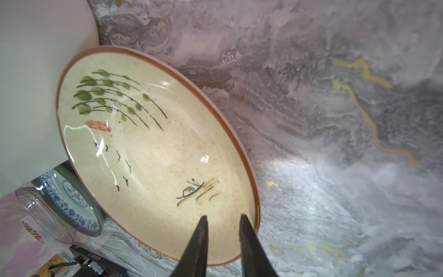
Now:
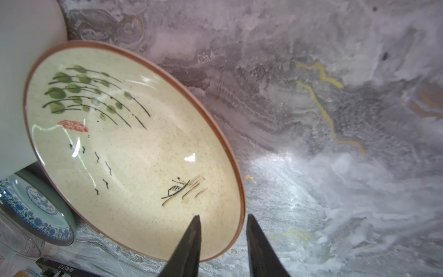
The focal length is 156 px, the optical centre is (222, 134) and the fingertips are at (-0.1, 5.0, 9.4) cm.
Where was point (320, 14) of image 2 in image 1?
[367, 3]
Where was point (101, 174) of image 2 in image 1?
[121, 171]
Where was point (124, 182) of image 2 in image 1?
[142, 180]
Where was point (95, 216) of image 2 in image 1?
[116, 211]
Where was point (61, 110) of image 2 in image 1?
[88, 111]
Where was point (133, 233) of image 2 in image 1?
[149, 230]
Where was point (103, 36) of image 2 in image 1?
[130, 40]
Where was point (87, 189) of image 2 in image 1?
[109, 185]
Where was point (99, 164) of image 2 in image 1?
[120, 162]
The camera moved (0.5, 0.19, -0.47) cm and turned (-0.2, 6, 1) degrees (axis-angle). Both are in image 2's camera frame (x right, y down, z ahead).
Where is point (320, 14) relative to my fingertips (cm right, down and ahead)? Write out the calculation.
Match in image 1: (367, 3)
Lens distortion: small
With the camera's turn undone = (367, 3) rotated by (0.2, -6, -1) degrees = (337, 11)
Parallax in x = 337 - 320 = 17 px
Pixels from centre = 337 - 222 = 115 px
Depth = (focal length × move right - pixels from centre × move ahead) / parallax = (156 × 0.5 - 115 × (-0.47)) / 17 = (78 - (-54.05)) / 17 = 132.05 / 17 = 7.8 cm
Right of the camera ≈ 4.9 cm
Down from the camera ≈ -5.6 cm
Offset = (right, down, depth) - fingertips = (4.9, -5.6, 7.8) - (-0.1, 5.0, 9.4) = (5.0, -10.6, -1.6) cm
Between the fingers? no
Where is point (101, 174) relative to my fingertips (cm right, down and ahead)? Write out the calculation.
Match in image 1: (121, 171)
Lens distortion: small
With the camera's turn undone = (121, 171) rotated by (0.2, -6, -1) degrees = (97, 175)
Parallax in x = 97 - 101 = -4 px, too small to triangulate
Depth ≈ 15.5 cm
Right of the camera ≈ -12.2 cm
Down from the camera ≈ 3.7 cm
Offset = (right, down, depth) - fingertips = (-12.2, 3.7, 15.5) - (-0.1, 5.0, 9.4) = (-12.1, -1.3, 6.1) cm
Between the fingers? no
